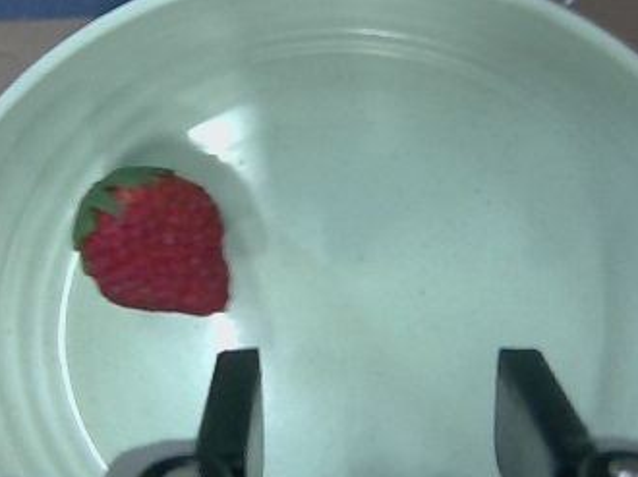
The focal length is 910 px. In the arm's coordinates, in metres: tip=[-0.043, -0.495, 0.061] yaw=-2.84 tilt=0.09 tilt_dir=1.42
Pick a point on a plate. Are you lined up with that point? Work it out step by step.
Plate: pixel (449, 174)
Going straight down, the gripper lands at: (379, 279)
Gap right in the picture ~ 0.016 m
Gap up in the picture ~ 0.027 m
Picture right, in the arm's axes = (cos(yaw), sin(yaw)) = (cos(-2.84), sin(-2.84)) = (-0.955, -0.297)
Picture up, in the arm's axes = (-sin(yaw), cos(yaw)) = (0.297, -0.955)
Move = gap right * picture right + gap up * picture up = 0.016 * (-0.955, -0.297) + 0.027 * (0.297, -0.955) = (-0.007, -0.031) m
Goal = tip + move = (-0.043, -0.495) + (-0.007, -0.031) = (-0.050, -0.526) m
Distance to move = sqrt((-0.007)**2 + (-0.031)**2) = 0.032 m
Lined up (within 0.02 m)? 0.032 >= 0.02, so no
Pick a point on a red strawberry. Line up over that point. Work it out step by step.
Red strawberry: pixel (149, 230)
Going straight down, the gripper lands at: (379, 279)
Gap right in the picture ~ -0.050 m
Gap up in the picture ~ 0.018 m
Picture right, in the arm's axes = (cos(yaw), sin(yaw)) = (cos(-2.84), sin(-2.84)) = (-0.955, -0.297)
Picture up, in the arm's axes = (-sin(yaw), cos(yaw)) = (0.297, -0.955)
Move = gap right * picture right + gap up * picture up = -0.050 * (-0.955, -0.297) + 0.018 * (0.297, -0.955) = (0.053, -0.002) m
Goal = tip + move = (-0.043, -0.495) + (0.053, -0.002) = (0.010, -0.497) m
Distance to move = sqrt(0.053**2 + (-0.002)**2) = 0.053 m
Lined up before the move (within 0.02 m)? 0.053 >= 0.02, so no
